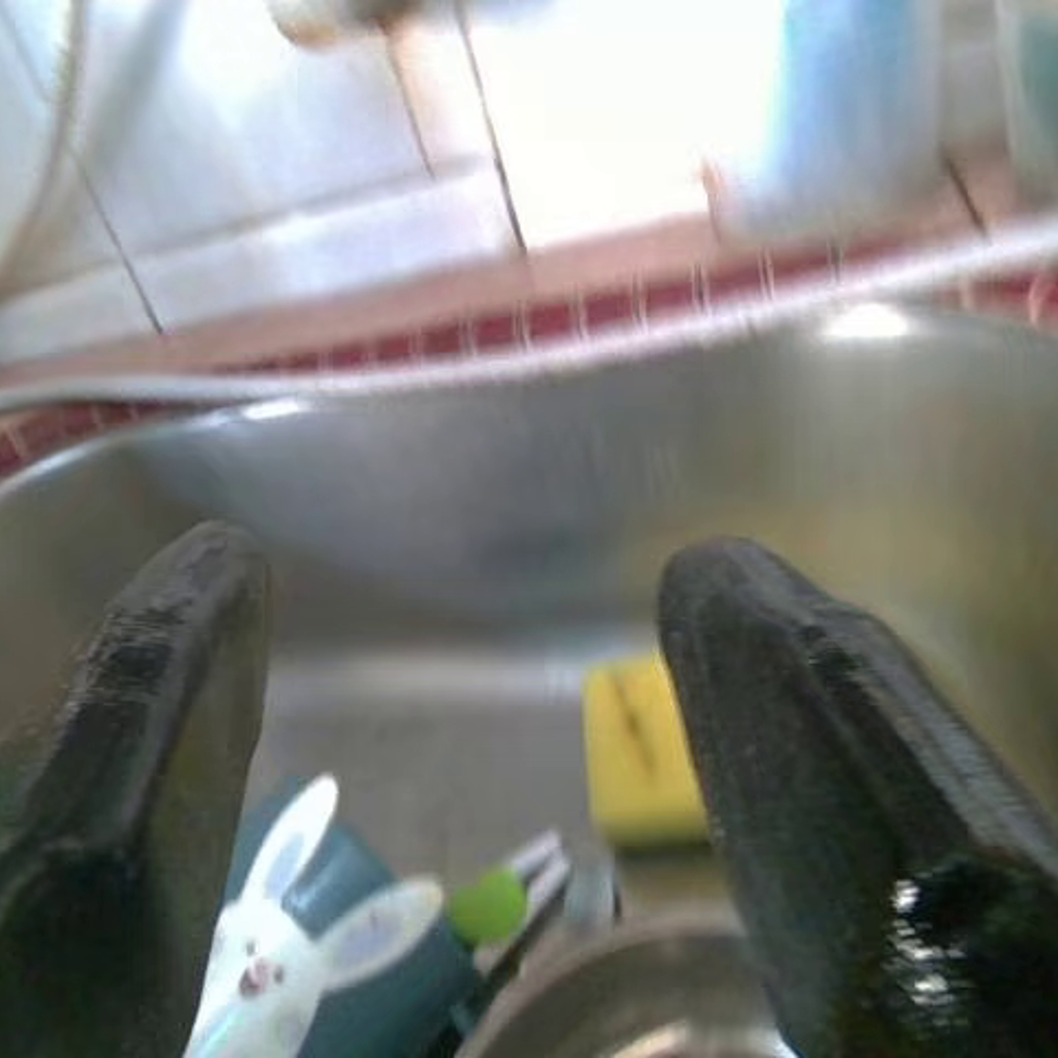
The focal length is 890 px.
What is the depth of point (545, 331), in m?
0.280
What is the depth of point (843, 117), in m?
0.236
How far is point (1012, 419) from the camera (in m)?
0.211
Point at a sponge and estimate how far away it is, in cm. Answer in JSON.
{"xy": [646, 799], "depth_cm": 28.4}
